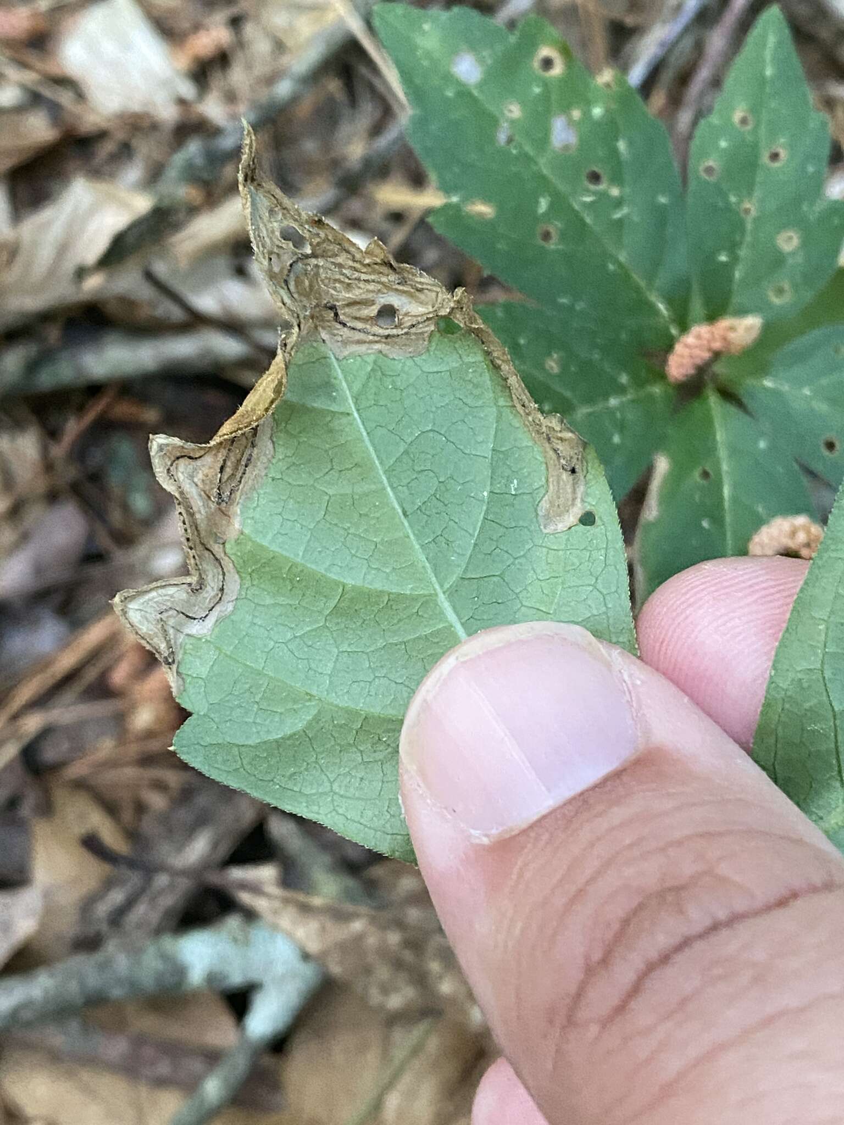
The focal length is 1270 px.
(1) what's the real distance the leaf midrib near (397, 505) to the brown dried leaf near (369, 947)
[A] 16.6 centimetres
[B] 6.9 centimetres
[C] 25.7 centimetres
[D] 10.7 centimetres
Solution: [B] 6.9 centimetres
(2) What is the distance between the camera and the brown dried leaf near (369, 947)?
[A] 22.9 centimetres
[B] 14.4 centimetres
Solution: [B] 14.4 centimetres
